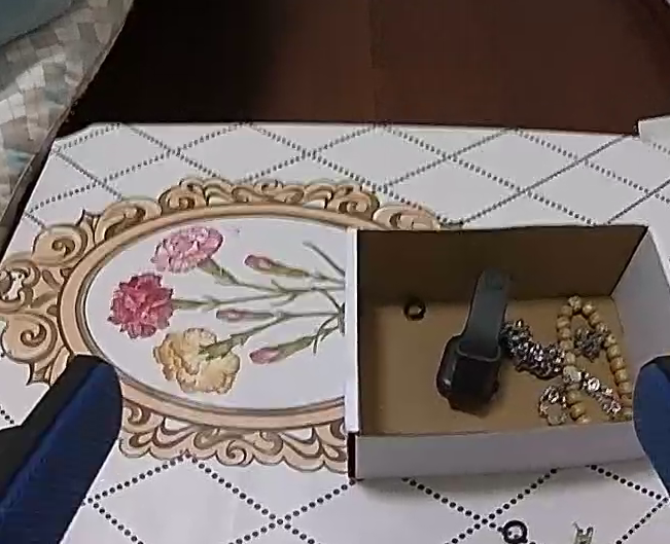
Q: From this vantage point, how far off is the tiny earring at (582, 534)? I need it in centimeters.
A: 30.0
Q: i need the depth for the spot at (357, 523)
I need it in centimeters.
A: 31.2
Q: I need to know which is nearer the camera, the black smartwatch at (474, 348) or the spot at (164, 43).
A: black smartwatch at (474, 348)
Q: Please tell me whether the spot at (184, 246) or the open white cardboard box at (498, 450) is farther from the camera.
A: spot at (184, 246)
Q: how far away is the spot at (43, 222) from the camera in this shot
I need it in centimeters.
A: 42.9
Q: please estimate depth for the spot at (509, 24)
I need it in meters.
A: 1.335
